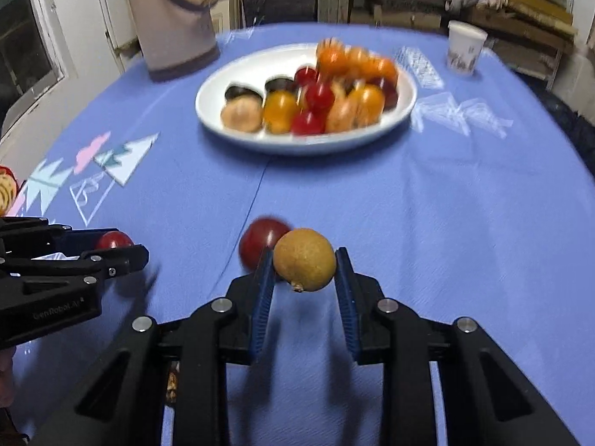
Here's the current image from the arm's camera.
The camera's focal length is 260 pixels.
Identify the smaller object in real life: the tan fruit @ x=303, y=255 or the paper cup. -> The tan fruit.
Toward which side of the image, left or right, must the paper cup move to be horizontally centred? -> Left.
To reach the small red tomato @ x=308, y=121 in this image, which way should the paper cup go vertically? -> Down.
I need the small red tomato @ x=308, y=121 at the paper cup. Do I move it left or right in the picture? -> Right.
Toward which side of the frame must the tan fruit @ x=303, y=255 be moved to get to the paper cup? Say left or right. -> Right.
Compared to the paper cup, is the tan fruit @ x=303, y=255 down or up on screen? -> Down.
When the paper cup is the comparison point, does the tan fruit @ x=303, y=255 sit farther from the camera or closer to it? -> Closer.
